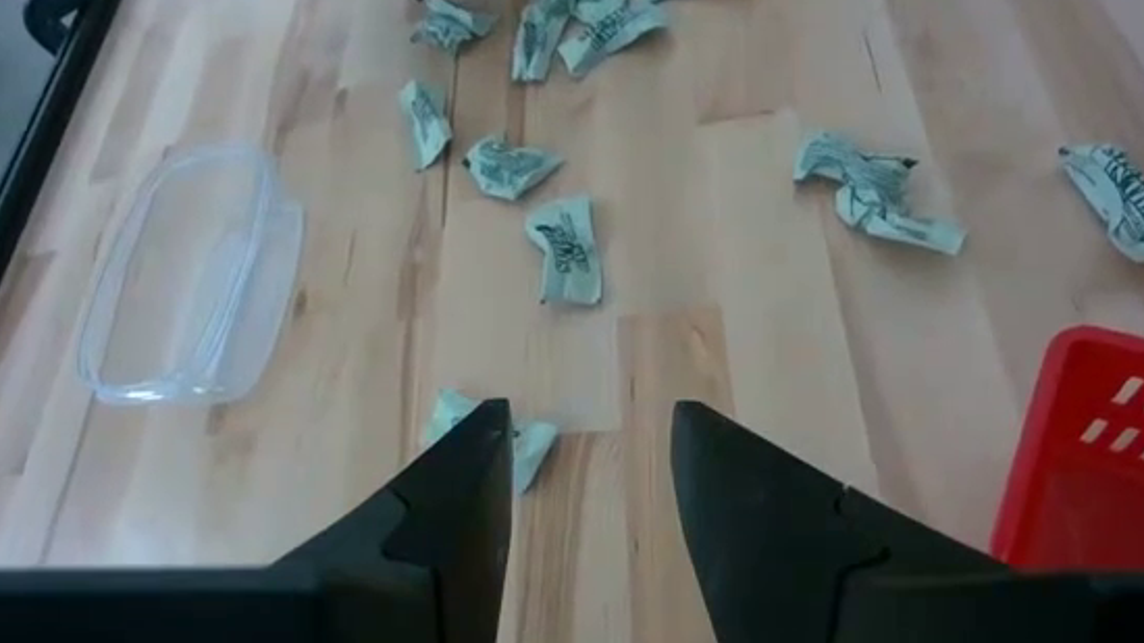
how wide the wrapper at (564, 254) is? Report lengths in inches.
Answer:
1 inch.
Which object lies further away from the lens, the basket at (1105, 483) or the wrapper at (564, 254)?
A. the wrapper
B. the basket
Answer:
A.
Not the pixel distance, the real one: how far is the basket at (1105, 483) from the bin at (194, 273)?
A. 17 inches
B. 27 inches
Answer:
A.
